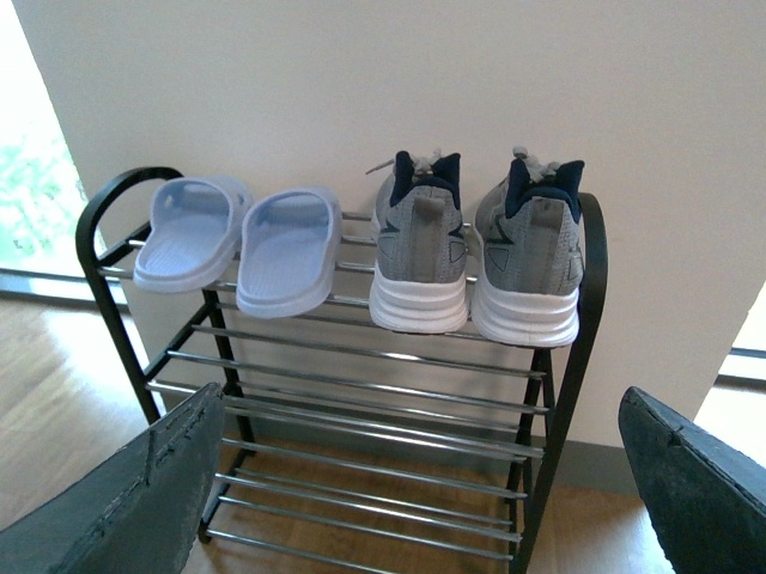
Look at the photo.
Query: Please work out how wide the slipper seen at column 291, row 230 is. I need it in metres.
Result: It measures about 0.095 m.
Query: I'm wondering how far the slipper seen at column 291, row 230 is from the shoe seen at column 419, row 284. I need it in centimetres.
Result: That's roughly 18.6 cm.
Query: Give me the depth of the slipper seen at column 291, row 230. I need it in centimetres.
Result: The depth is 50.4 cm.
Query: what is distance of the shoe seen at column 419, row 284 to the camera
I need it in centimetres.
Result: Looks like 38.1 cm.
